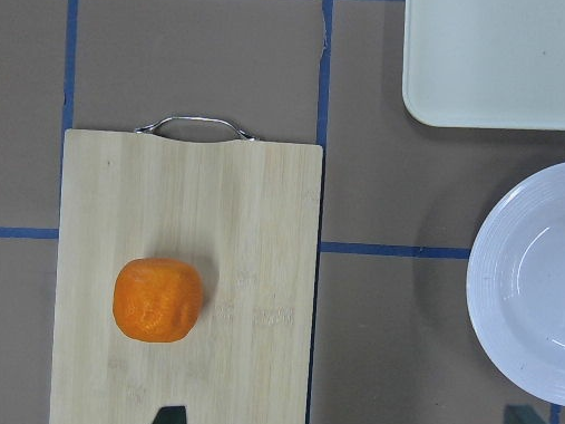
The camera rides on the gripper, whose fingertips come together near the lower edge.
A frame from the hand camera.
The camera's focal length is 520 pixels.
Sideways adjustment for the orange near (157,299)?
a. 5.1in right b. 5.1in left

b

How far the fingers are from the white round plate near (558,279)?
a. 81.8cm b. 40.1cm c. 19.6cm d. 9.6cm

b

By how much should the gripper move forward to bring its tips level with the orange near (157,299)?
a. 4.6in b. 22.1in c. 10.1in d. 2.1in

c

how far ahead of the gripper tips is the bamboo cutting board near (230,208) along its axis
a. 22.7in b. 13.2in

b

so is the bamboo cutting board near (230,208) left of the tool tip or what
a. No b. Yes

b

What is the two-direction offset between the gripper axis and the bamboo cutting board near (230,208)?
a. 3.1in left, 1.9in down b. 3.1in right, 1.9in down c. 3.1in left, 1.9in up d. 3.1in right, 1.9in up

c

